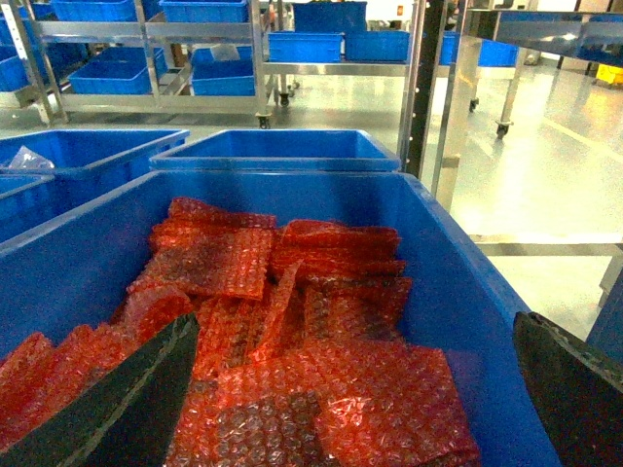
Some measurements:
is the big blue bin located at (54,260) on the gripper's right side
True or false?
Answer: false
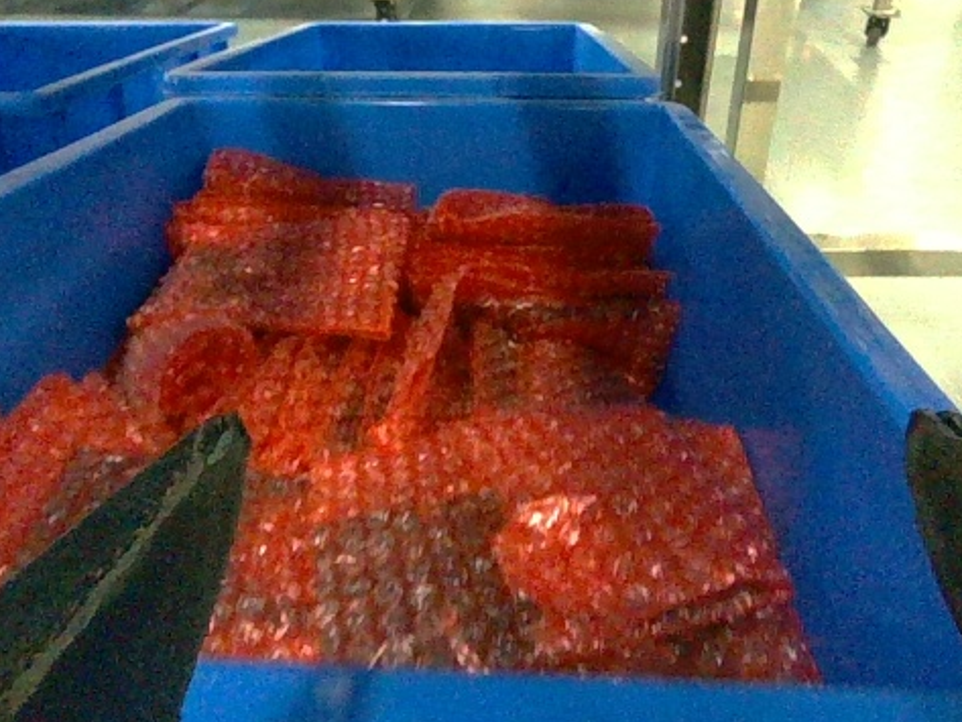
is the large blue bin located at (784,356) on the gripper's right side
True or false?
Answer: true
